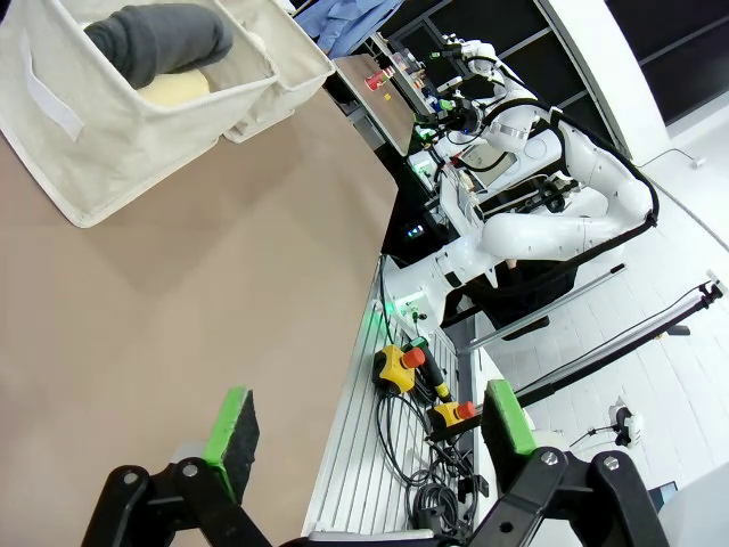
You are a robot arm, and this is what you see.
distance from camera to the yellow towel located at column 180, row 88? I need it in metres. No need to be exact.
0.4 metres.
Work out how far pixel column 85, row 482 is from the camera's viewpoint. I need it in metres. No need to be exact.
0.2 metres.
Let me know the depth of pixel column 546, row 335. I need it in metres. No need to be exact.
2.8 metres.
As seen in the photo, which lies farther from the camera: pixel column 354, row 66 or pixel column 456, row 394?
Pixel column 354, row 66.
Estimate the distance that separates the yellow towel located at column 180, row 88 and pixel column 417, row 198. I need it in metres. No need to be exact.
1.8 metres.
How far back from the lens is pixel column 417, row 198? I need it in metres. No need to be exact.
2.1 metres.
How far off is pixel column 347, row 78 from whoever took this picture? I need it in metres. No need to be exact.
1.9 metres.
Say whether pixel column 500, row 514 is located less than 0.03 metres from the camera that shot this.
Nope.
